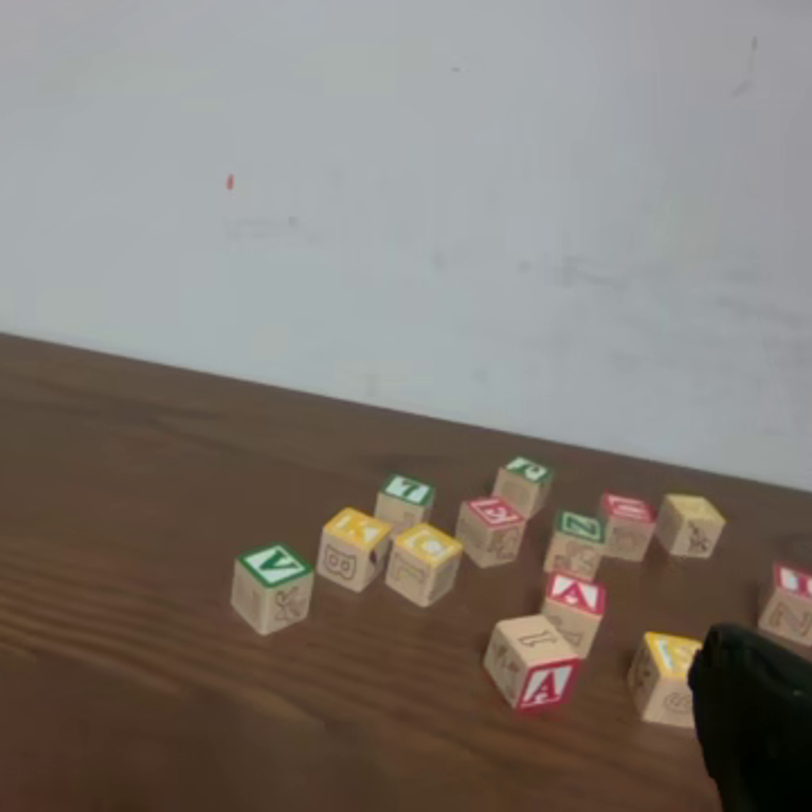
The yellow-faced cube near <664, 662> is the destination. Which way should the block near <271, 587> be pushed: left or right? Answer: right
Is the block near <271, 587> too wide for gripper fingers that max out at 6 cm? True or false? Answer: false
